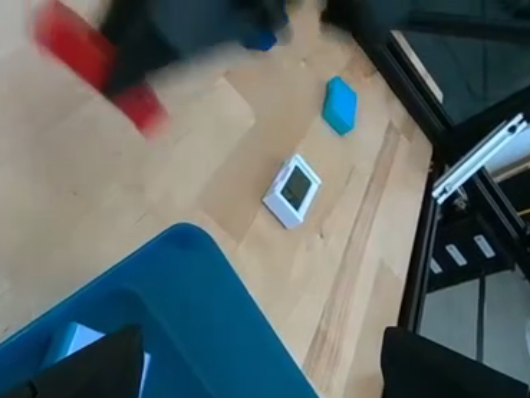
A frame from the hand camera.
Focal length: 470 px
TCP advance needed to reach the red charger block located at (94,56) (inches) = 4
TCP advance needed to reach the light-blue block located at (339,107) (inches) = 17
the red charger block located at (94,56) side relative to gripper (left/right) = left
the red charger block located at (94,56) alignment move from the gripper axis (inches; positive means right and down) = (-2, -3)
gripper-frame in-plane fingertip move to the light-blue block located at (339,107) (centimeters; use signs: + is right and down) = (12, -4)
